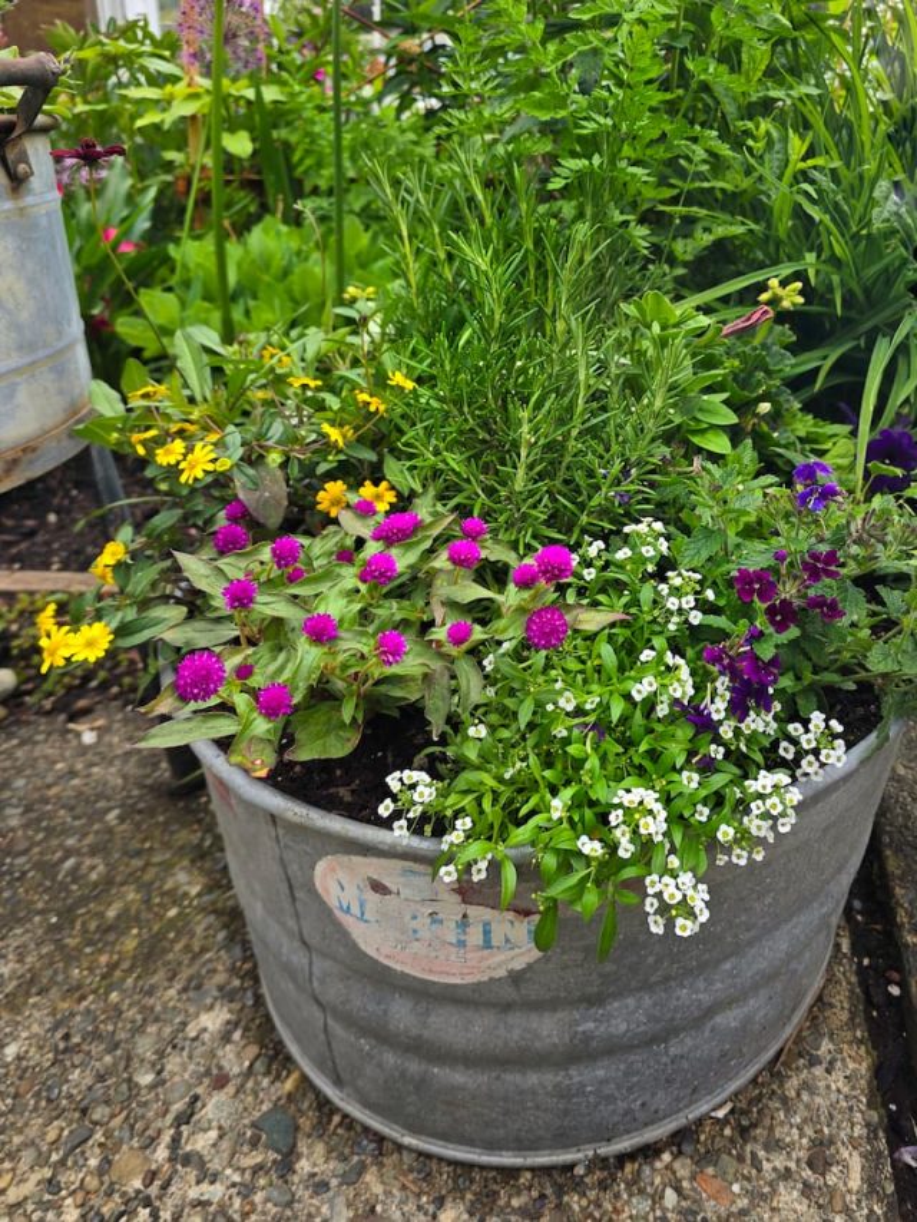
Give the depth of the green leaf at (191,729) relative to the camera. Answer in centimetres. Along the camera's viewing axis, the green leaf at (191,729) is 106.8 centimetres out.
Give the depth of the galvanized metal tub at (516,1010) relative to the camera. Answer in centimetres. Along the camera's viewing axis, the galvanized metal tub at (516,1010) is 109.9 centimetres out.
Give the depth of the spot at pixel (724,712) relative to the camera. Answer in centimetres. Along the camera's viewing axis, the spot at pixel (724,712) is 103.3 centimetres out.
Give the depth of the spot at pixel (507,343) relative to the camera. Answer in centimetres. Along the camera's viewing axis, the spot at pixel (507,343) is 118.9 centimetres out.
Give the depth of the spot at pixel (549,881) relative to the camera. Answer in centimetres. Along the camera's viewing axis, the spot at pixel (549,881) is 99.1 centimetres out.
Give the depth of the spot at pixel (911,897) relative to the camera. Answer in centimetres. Along the camera's viewing axis, the spot at pixel (911,897) is 139.0 centimetres out.
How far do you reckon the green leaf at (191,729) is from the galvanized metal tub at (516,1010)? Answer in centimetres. Between the green leaf at (191,729) and the galvanized metal tub at (516,1010), the distance is 31.1 centimetres.
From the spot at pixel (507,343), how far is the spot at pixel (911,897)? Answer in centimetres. The distance separating the spot at pixel (507,343) and the spot at pixel (911,897) is roughly 63.8 centimetres.
